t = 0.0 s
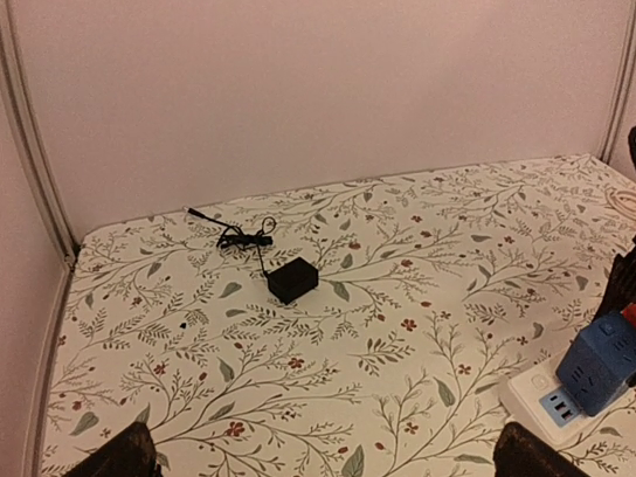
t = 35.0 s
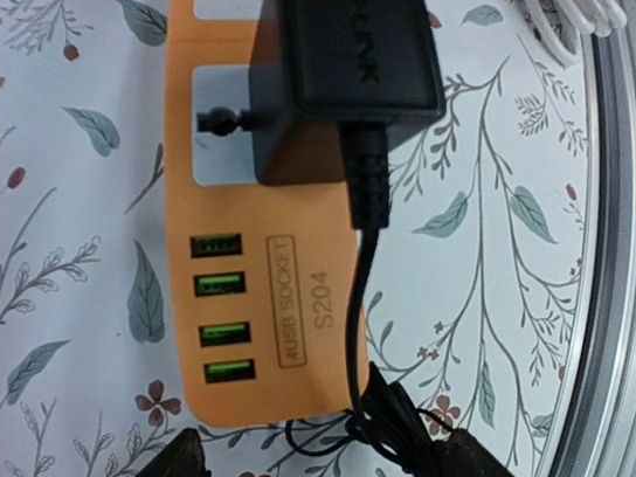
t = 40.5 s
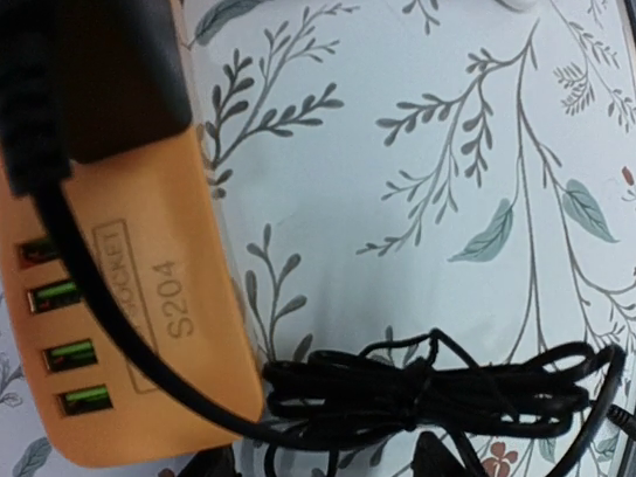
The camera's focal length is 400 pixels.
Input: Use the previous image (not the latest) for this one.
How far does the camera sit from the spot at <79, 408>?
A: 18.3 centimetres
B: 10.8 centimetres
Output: B: 10.8 centimetres
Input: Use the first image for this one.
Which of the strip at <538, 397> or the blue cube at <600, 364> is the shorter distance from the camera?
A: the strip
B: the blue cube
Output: B: the blue cube
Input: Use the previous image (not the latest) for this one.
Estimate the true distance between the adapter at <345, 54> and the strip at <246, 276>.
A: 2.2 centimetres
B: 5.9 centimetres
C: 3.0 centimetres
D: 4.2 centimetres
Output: B: 5.9 centimetres
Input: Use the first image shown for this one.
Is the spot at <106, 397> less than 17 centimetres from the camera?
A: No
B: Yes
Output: A: No
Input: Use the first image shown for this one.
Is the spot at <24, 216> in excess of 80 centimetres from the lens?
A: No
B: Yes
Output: A: No
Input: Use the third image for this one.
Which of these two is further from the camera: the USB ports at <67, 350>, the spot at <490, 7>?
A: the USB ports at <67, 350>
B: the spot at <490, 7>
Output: B: the spot at <490, 7>
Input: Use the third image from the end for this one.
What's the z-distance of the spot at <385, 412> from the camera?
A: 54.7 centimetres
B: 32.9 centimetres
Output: B: 32.9 centimetres
